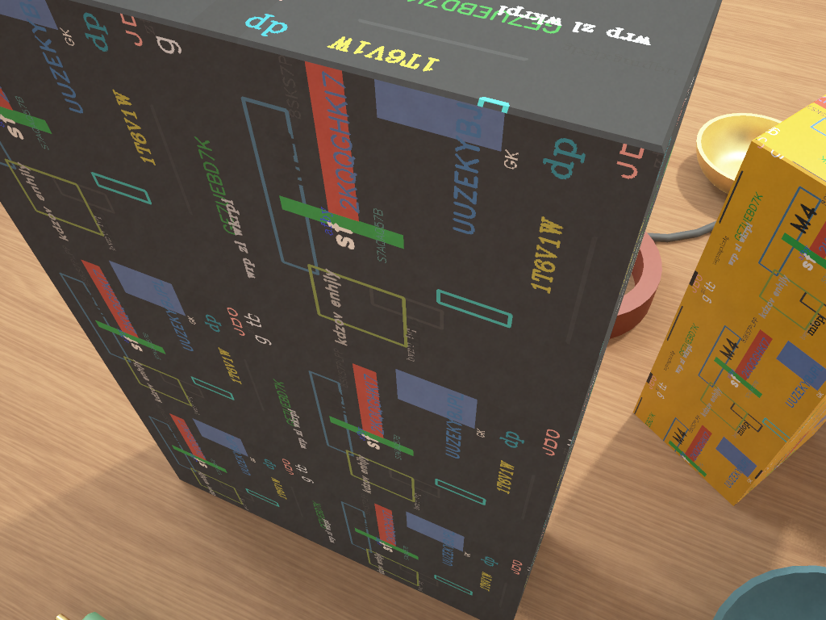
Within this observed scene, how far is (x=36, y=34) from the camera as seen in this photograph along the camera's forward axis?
159 mm

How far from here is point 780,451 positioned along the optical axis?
0.335m

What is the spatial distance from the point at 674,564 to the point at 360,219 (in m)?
0.290

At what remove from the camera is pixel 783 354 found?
298mm

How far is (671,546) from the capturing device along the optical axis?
1.206 feet

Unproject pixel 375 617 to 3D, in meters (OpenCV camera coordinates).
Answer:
(-0.018, 0.150, 0.349)

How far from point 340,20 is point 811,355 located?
0.785ft

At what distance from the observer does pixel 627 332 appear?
451 mm

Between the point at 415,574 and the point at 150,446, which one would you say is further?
the point at 150,446

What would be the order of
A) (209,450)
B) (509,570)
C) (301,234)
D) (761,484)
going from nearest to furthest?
1. (301,234)
2. (509,570)
3. (209,450)
4. (761,484)

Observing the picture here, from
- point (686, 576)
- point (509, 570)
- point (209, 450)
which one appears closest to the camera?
point (509, 570)

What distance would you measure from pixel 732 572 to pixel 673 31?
0.311 m

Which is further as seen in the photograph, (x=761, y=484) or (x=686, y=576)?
(x=761, y=484)

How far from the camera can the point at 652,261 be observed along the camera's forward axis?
45.5 cm

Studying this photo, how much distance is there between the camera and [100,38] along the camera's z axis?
151mm

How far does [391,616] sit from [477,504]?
0.136 meters

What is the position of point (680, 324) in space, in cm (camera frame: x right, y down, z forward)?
(12.7, 0.7, 34.3)

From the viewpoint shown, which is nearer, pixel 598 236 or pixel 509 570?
pixel 598 236

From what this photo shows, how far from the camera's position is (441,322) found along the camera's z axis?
0.174 m

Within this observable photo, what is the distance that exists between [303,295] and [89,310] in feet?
0.384

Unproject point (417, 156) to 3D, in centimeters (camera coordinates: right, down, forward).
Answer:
(0.1, -2.9, 13.7)

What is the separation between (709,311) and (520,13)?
0.223 m

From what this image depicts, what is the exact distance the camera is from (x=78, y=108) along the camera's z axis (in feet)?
0.569
